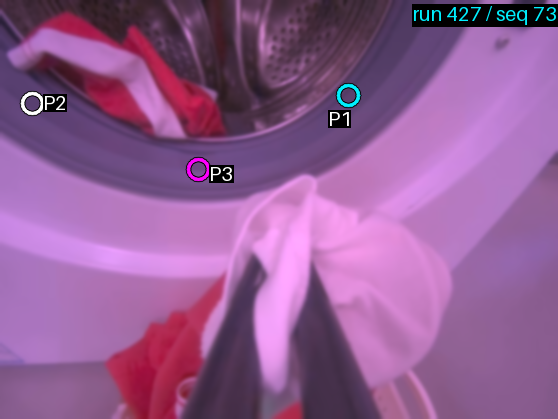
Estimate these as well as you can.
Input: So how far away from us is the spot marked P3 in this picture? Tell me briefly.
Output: 241 mm from the camera.
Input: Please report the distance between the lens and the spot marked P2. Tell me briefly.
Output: The spot marked P2 sits about 190 mm away.
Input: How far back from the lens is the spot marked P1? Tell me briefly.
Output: Roughly 212 mm from the viewpoint.
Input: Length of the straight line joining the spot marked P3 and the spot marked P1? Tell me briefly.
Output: Approximately 135 mm.
